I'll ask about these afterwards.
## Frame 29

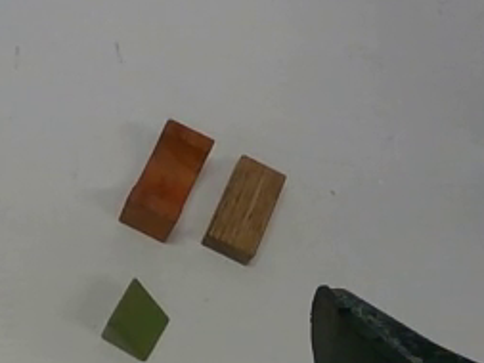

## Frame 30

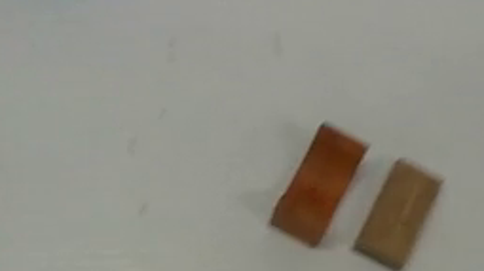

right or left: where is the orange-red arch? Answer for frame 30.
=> right
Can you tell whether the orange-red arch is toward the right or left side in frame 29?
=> left
